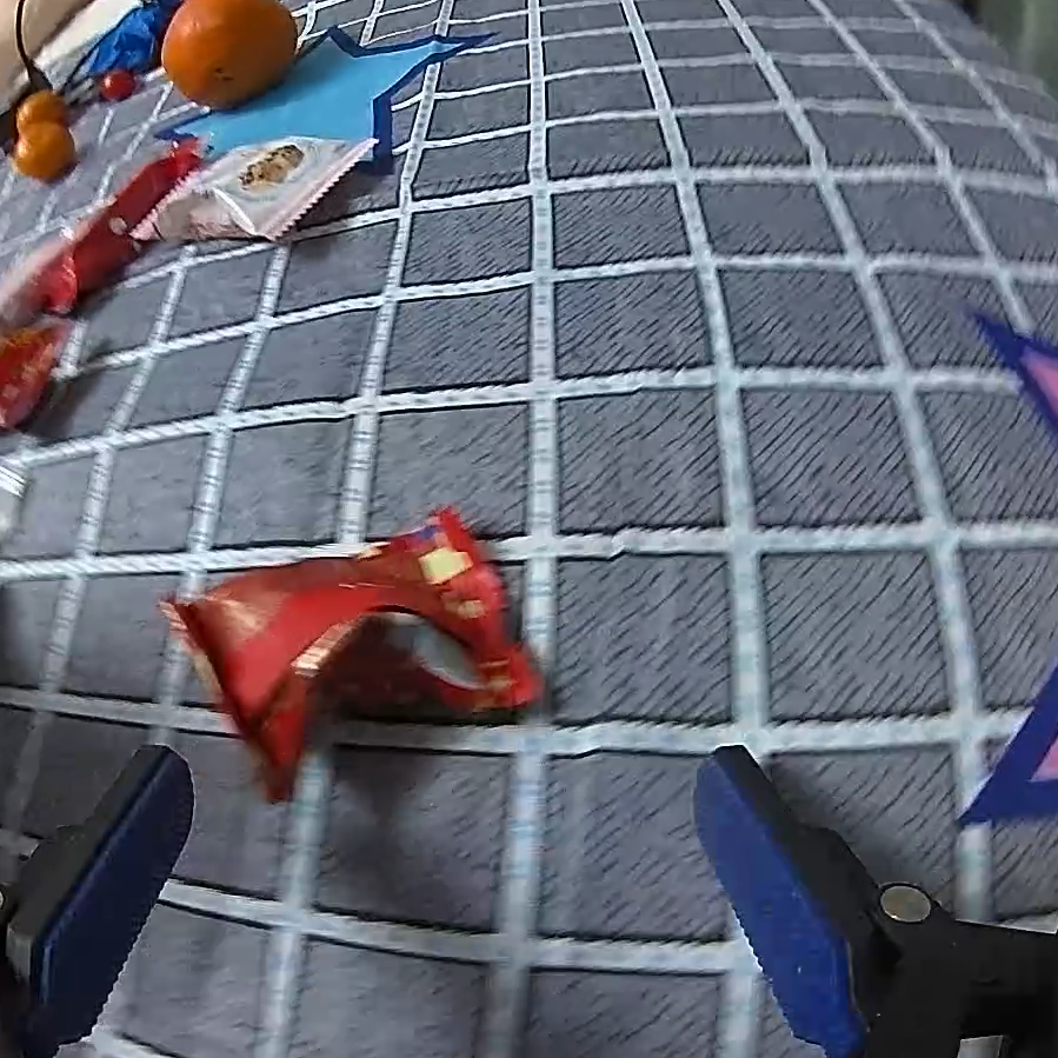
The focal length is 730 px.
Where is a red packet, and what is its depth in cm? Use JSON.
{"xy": [279, 641], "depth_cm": 12.4}
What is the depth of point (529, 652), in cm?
13.6
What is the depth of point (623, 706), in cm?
12.6
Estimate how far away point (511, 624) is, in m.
0.139
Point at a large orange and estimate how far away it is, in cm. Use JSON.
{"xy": [227, 52], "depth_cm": 24.7}
